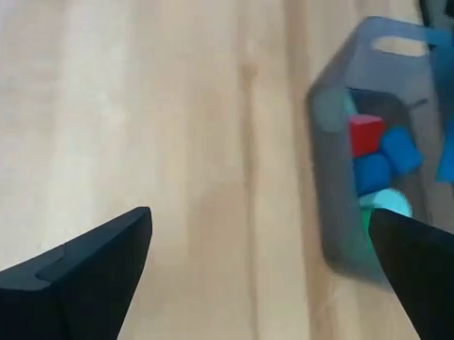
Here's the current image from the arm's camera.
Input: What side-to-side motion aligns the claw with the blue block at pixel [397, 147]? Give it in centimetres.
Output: About 13.4cm right, I think.
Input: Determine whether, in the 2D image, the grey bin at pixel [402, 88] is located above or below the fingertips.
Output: The grey bin at pixel [402, 88] appears above the fingertips in the 2D image.
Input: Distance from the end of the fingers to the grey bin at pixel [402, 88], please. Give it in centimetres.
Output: roughly 28.7cm
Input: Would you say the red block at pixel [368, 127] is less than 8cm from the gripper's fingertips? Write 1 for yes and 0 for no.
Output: 0
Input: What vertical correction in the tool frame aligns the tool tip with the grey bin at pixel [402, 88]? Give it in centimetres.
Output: Go 3.0cm up.
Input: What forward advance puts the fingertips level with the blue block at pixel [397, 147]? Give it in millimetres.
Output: Around 165mm to go.
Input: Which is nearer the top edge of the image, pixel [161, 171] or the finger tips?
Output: Pixel [161, 171] is closer to the top edge than the finger tips.
